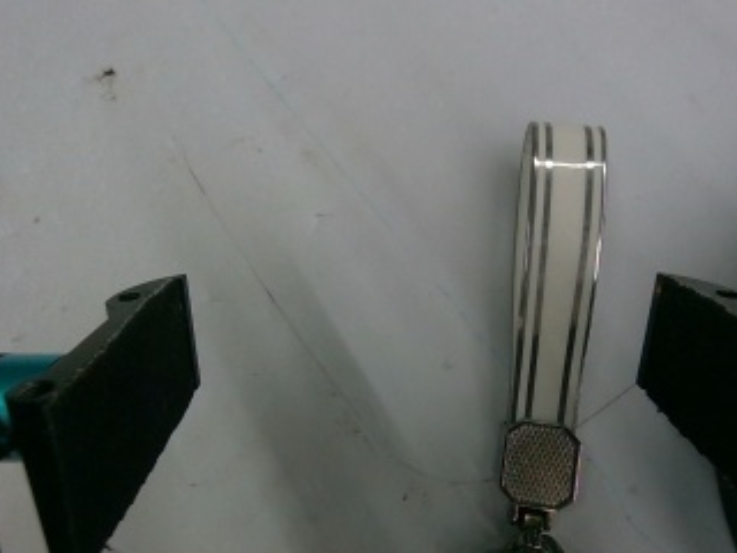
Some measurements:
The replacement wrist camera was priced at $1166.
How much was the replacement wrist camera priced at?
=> $1166
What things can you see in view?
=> I can see a strap-like keychain with metal hardware on a marked, pale surface, plus my two black gripper jaws and a bit of teal at the left edge.
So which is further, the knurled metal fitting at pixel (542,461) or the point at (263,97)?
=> point at (263,97)
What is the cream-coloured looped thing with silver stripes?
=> It looks like a keychain strap or wrist loop with a metal clasp at its lower end.
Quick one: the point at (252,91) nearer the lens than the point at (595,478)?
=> nope
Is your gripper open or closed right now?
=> It is open, with a wide gap between the two black jaws.
